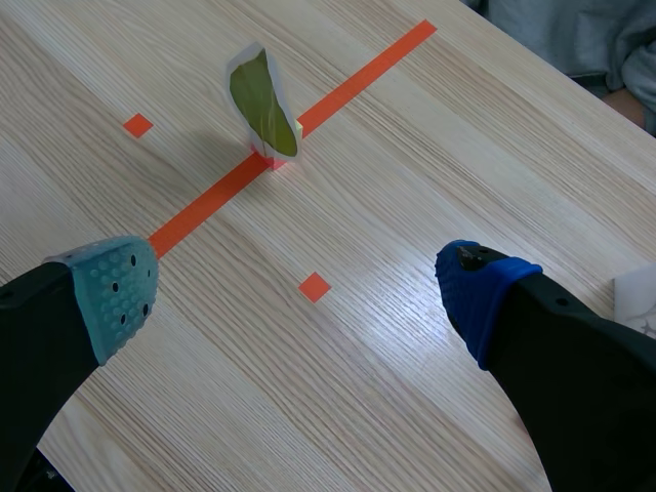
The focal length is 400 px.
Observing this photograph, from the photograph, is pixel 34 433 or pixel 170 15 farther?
pixel 170 15

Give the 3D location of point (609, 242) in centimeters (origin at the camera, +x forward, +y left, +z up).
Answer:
(39.1, -27.2, 0.1)

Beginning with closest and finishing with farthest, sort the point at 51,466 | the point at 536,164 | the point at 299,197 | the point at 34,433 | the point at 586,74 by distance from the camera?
1. the point at 34,433
2. the point at 51,466
3. the point at 299,197
4. the point at 536,164
5. the point at 586,74

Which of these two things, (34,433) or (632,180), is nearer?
(34,433)

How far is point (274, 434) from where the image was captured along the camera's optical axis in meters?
0.287

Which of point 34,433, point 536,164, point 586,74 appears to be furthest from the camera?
point 586,74

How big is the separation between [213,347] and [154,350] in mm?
43

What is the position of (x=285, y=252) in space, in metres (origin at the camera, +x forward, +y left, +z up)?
(0.339, 0.041, -0.007)

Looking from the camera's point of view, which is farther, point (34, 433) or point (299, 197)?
point (299, 197)

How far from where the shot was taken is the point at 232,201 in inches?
13.74

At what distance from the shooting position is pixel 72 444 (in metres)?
0.267

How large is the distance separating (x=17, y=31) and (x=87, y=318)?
444 millimetres

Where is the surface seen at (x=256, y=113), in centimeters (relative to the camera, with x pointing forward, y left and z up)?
(31.2, 6.0, 10.2)

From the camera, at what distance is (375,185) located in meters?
0.377

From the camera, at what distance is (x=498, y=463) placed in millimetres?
302

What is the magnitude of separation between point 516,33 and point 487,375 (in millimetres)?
477

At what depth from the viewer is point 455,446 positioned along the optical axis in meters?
0.302

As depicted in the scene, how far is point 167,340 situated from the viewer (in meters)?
0.300

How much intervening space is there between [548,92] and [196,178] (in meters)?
0.399

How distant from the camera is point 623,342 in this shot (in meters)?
0.064

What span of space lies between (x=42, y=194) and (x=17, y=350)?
31.8 centimetres

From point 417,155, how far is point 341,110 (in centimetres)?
8.9

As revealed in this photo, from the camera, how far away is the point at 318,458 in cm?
28.6
